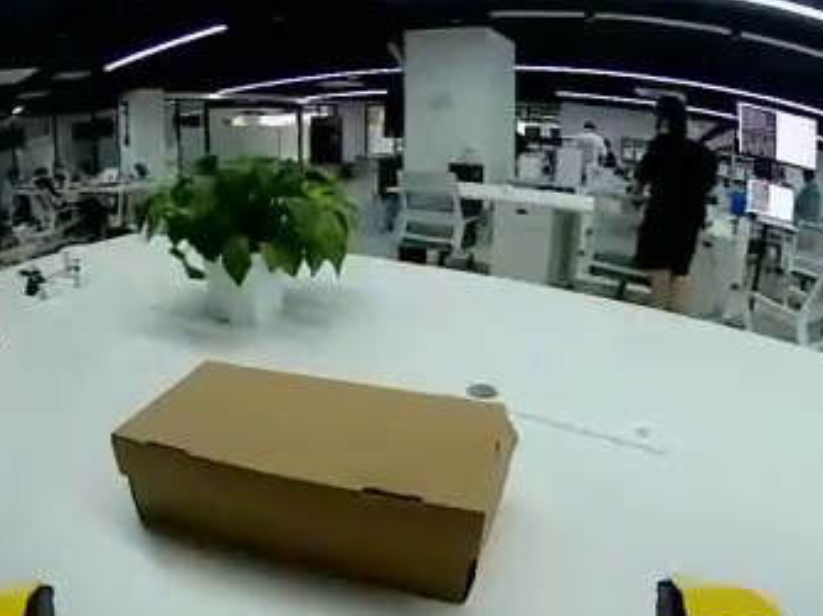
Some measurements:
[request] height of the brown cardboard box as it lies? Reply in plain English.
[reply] I'd say 3.6 inches.
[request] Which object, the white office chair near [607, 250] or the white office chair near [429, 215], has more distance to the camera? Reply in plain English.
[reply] The white office chair near [429, 215], I'd say.
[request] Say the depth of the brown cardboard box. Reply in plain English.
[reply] Approximately 13.5 inches.
